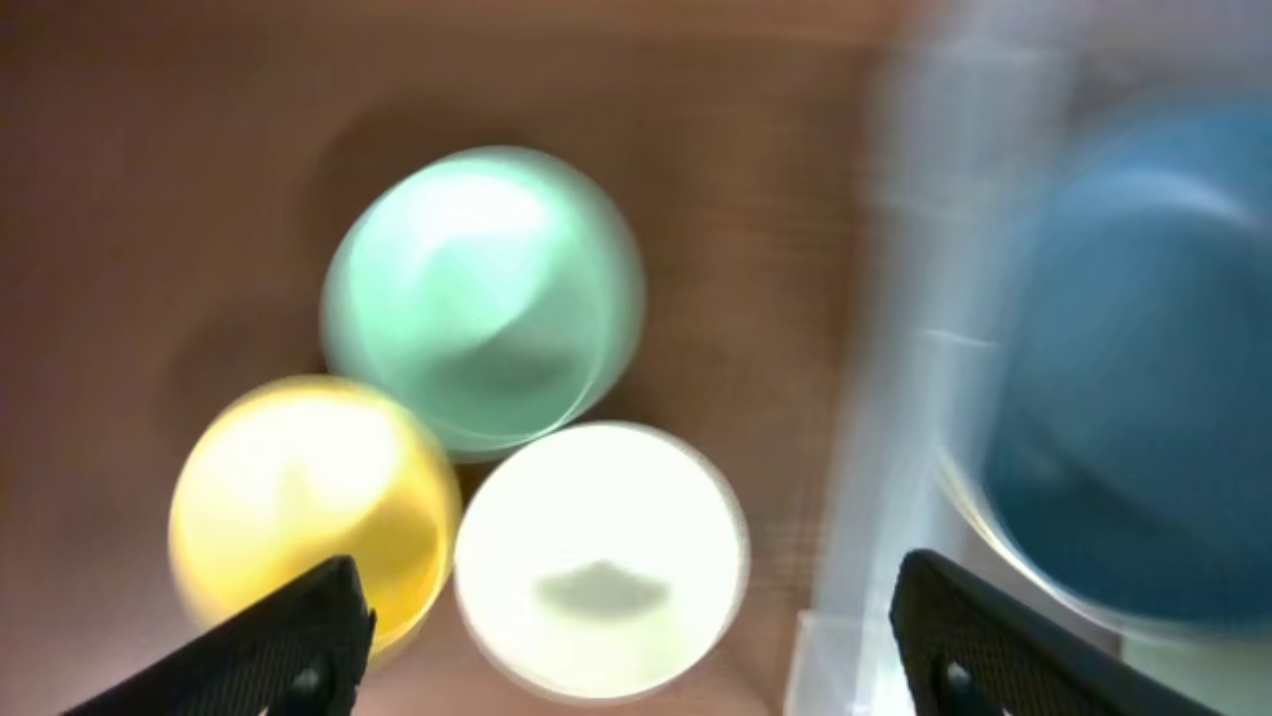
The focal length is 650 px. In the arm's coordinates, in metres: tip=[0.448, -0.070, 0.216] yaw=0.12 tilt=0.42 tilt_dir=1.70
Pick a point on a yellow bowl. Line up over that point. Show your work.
Yellow bowl: at (315, 480)
Spot straight below the gripper: (637, 423)
Error right in the image ≈ -0.160 m
Error up in the image ≈ -0.036 m
Image right, in the arm's axes = (cos(yaw), sin(yaw)) = (cos(0.12), sin(0.12)) = (0.993, 0.120)
Image up, in the arm's axes = (-sin(yaw), cos(yaw)) = (-0.120, 0.993)
Move = error right × image right + error up × image up = -0.160 × (0.993, 0.120) + (-0.036) × (-0.120, 0.993) = (-0.155, -0.055) m
New position = tip + move = (0.448, -0.070) + (-0.155, -0.055) = (0.293, -0.125) m
Length of the move = √((-0.155)² + (-0.055)²) = 0.164 m
Already lined up (within 0.02 m)? 0.164 ≥ 0.02, so no
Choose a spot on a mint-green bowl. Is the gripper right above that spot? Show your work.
Mint-green bowl: at (483, 295)
Spot straight below the gripper: (637, 423)
Error right in the image ≈ -0.076 m
Error up in the image ≈ 0.056 m
Image right, in the arm's axes = (cos(yaw), sin(yaw)) = (cos(0.12), sin(0.12)) = (0.993, 0.120)
Image up, in the arm's axes = (-sin(yaw), cos(yaw)) = (-0.120, 0.993)
Move = error right × image right + error up × image up = -0.076 × (0.993, 0.120) + 0.056 × (-0.120, 0.993) = (-0.082, 0.046) m
New position = tip + move = (0.448, -0.070) + (-0.082, 0.046) = (0.366, -0.024) m
Length of the move = √((-0.082)² + 0.046²) = 0.094 m
Lined up (within 0.02 m)? 0.094 ≥ 0.02, so no
